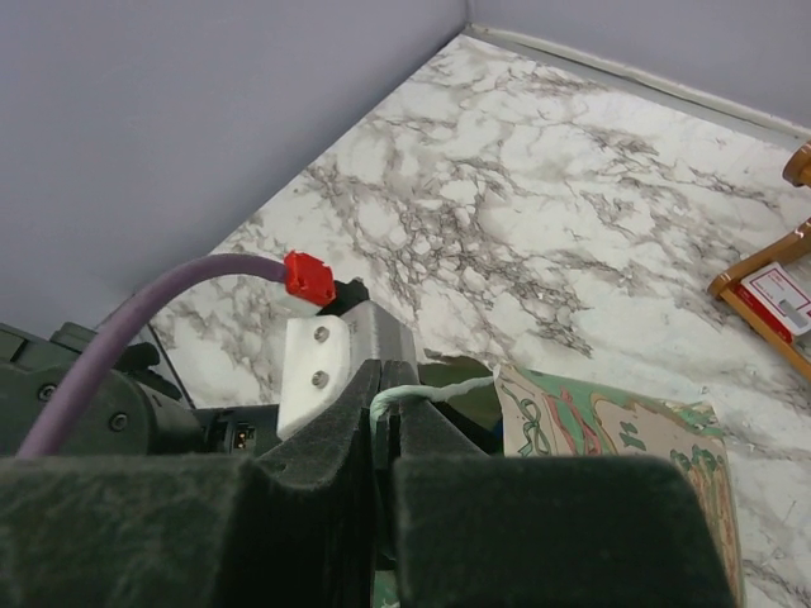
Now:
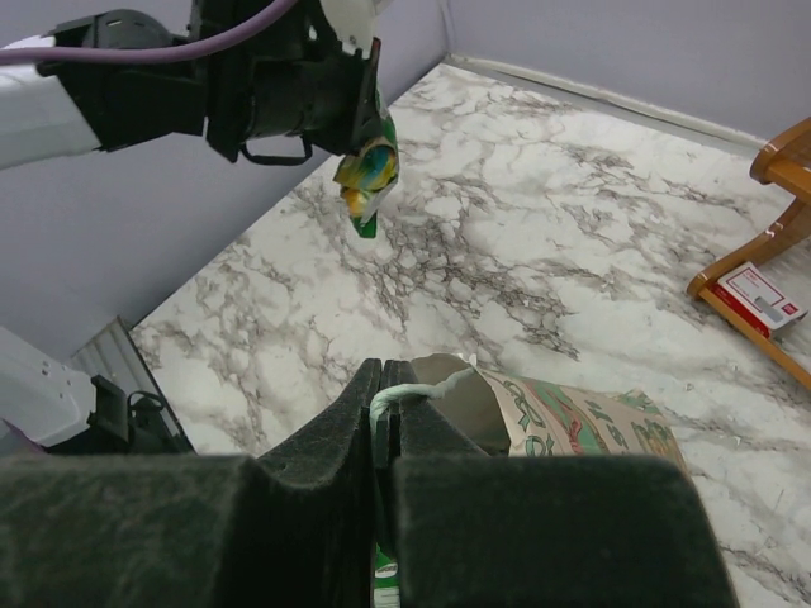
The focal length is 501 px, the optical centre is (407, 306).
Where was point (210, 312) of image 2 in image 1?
[223, 293]
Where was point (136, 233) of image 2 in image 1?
[149, 213]
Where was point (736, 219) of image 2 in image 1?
[765, 214]
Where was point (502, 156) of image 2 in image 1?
[521, 138]
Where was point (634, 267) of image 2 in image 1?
[653, 262]
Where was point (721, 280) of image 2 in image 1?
[745, 281]
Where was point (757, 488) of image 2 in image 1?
[768, 497]
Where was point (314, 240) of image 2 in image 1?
[327, 221]
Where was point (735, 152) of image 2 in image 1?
[769, 140]
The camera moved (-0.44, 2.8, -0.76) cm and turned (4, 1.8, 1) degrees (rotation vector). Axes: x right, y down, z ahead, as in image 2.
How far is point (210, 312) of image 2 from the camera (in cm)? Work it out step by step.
Same point in image 1: (223, 293)
Lens distortion: small
Without the rotation = (223, 293) rotated by (-4, -1.8, -1) degrees = (205, 331)
Parallax in y = 331 - 312 = 19 px
Pixels from centre = 331 - 306 = 25 px
Depth = (focal length · move down - pixels from centre · move ahead) / parallax = (501 · 2.8 - 25 · (-0.76)) / 19 = (1402.8 - (-19)) / 19 = 1421.8 / 19 = 74.8 cm
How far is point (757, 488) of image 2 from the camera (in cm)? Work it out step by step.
Same point in image 1: (768, 497)
Lens distortion: small
Without the rotation = (768, 497) rotated by (-4, -1.8, -1) degrees = (758, 527)
Parallax in y = 527 - 488 = 39 px
Pixels from centre = 527 - 306 = 221 px
Depth = (focal length · move down - pixels from centre · move ahead) / parallax = (501 · 2.8 - 221 · (-0.76)) / 39 = (1402.8 - (-167.96)) / 39 = 1570.76 / 39 = 40.3 cm
